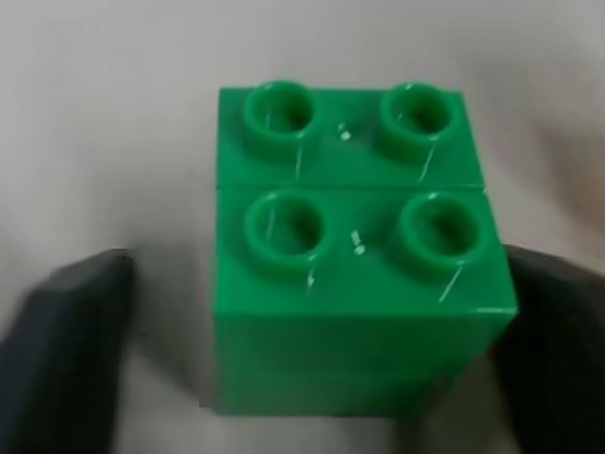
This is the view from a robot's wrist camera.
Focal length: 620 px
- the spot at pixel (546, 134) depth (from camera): 0.130 m
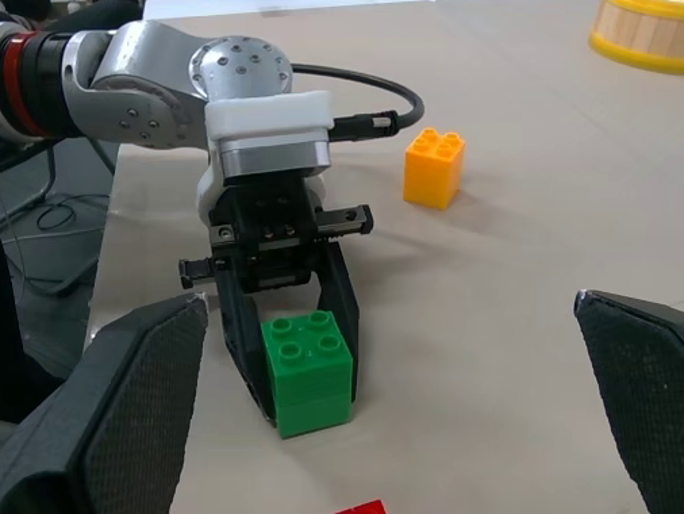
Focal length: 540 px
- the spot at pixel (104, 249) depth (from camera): 0.315 m
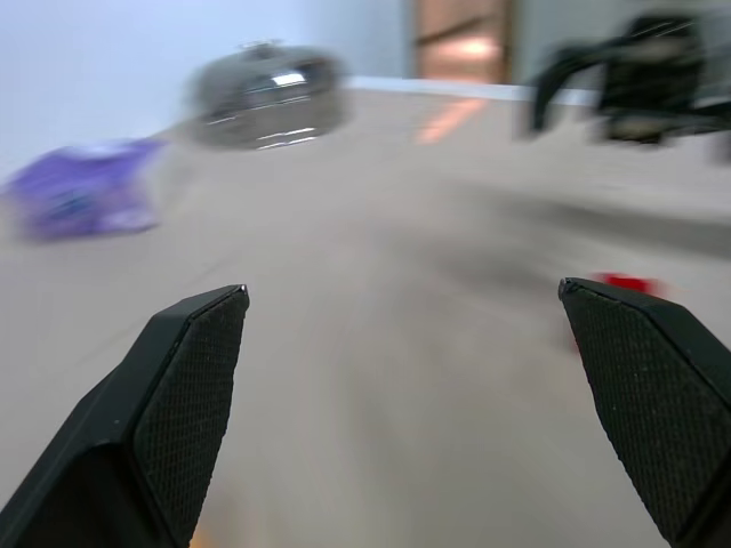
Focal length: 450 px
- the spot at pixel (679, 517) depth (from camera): 0.063 m
